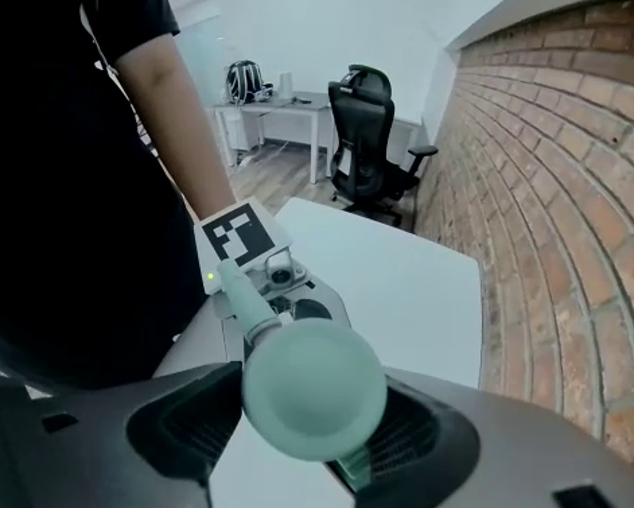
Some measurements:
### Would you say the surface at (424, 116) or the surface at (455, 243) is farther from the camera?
the surface at (424, 116)

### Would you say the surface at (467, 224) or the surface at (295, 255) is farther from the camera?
the surface at (467, 224)

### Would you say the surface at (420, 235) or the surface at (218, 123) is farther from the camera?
the surface at (218, 123)

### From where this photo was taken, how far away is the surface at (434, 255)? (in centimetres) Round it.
about 53 centimeters

